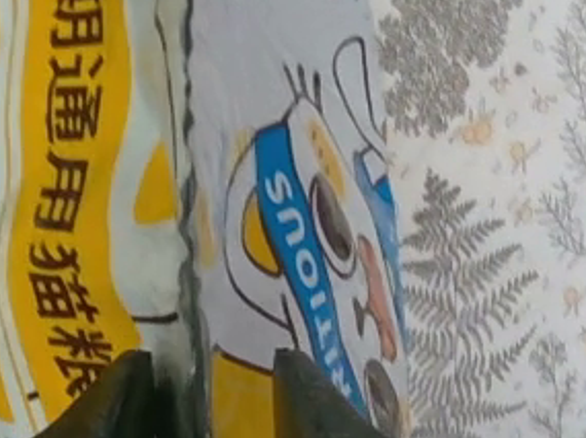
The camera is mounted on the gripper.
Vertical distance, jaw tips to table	249 millimetres
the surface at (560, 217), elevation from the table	0 millimetres
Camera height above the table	386 millimetres
